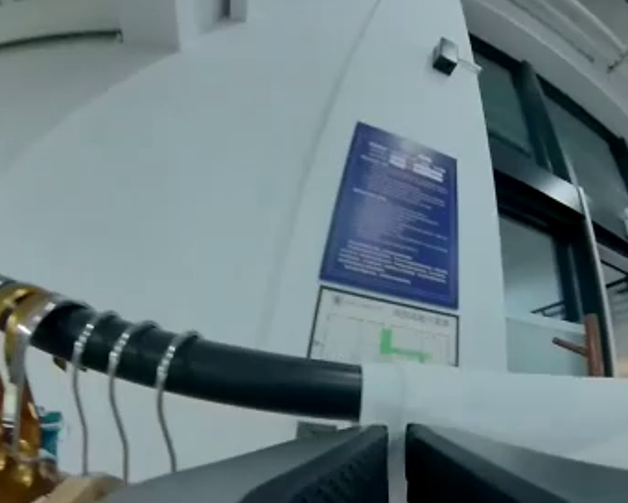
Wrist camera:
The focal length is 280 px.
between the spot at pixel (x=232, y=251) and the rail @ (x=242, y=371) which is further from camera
spot at pixel (x=232, y=251)
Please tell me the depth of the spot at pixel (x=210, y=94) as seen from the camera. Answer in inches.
28.6
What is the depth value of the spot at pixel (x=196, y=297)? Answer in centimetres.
49.7
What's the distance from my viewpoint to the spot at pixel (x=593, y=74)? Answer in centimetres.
181.9
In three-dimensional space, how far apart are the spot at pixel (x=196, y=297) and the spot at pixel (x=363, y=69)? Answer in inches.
33.0
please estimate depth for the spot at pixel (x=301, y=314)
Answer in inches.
19.5
